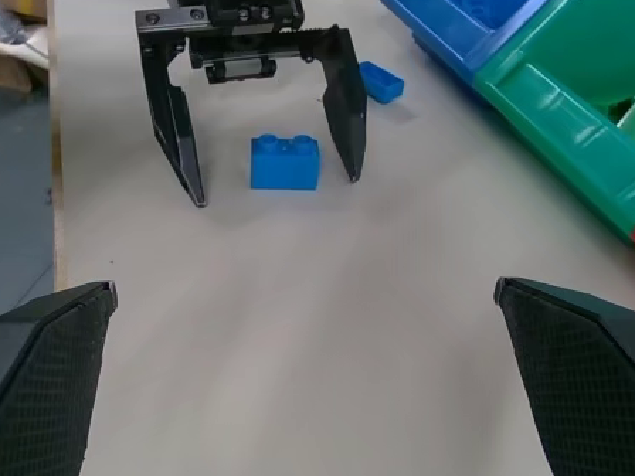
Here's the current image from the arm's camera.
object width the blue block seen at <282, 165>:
3 centimeters
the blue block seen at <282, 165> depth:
26 centimeters
